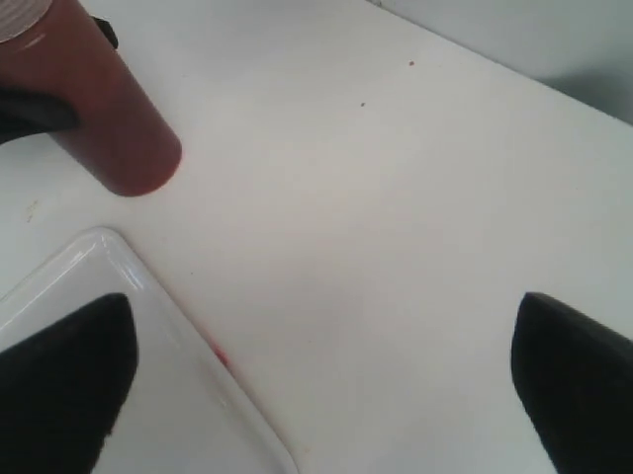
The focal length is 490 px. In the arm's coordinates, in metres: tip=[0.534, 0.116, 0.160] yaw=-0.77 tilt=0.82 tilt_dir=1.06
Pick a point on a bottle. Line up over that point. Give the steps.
Bottle: at (104, 113)
Going straight down, the gripper lands at: (392, 404)
Error right in the image ≈ -0.170 m
Error up in the image ≈ 0.172 m
Image right, in the arm's axes = (cos(yaw), sin(yaw)) = (cos(-0.77), sin(-0.77)) = (0.718, -0.696)
Image up, in the arm's axes = (-sin(yaw), cos(yaw)) = (0.696, 0.718)
Move = error right · image right + error up · image up = -0.170 · (0.718, -0.696) + 0.172 · (0.696, 0.718) = (-0.002, 0.242) m
New position = tip + move = (0.534, 0.116) + (-0.002, 0.242) = (0.532, 0.358) m
Distance to move = √((-0.002)² + 0.242²) = 0.242 m
Lined up before moving (within 0.02 m)? 0.242 ≥ 0.02, so no
